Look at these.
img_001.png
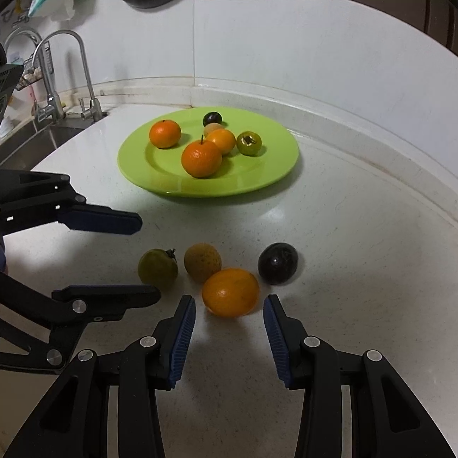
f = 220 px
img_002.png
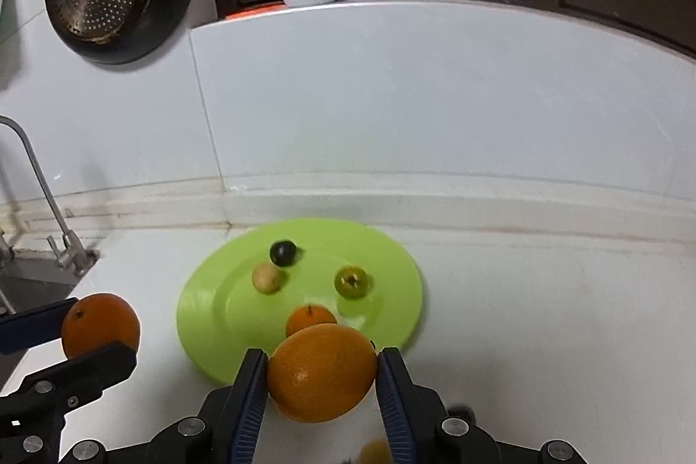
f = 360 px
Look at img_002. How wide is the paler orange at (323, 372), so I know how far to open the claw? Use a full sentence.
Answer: For the paler orange at (323, 372), the width is 3.6 centimeters.
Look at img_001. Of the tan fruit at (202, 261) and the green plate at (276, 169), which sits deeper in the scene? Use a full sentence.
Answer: Comparing how far the tan fruit at (202, 261) and the green plate at (276, 169) are from the camera, the farther is the green plate.
